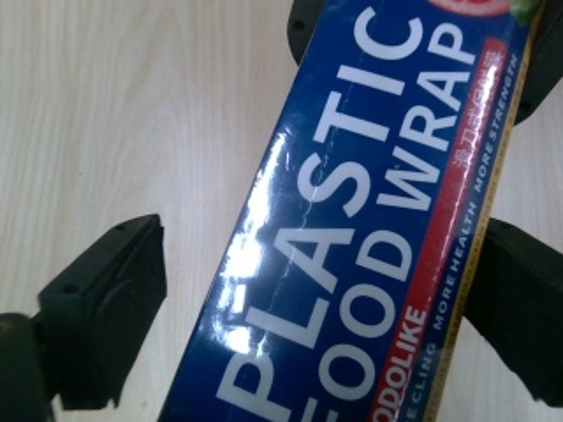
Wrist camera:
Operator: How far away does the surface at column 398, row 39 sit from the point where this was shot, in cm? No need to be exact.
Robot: 8cm
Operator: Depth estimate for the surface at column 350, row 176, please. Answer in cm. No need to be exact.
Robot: 7cm
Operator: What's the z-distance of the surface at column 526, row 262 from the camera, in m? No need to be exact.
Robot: 0.06m
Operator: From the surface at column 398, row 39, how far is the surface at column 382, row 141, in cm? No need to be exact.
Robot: 2cm
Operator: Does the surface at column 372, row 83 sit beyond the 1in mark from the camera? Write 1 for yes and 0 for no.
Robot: 1
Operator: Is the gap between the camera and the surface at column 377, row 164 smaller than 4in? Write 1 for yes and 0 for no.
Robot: 1
